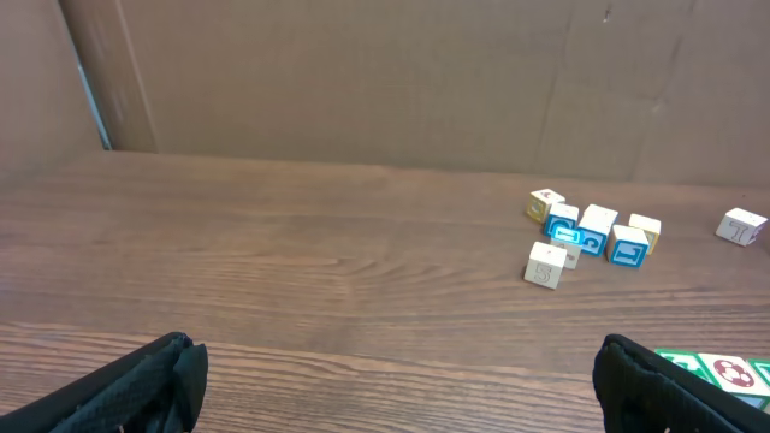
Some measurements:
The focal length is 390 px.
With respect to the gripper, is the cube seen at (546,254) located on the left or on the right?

Right.

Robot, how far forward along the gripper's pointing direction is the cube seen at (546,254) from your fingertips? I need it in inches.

9.4 inches.

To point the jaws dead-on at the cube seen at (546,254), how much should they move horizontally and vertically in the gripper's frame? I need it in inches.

5.8 inches to the right, 4.6 inches down.

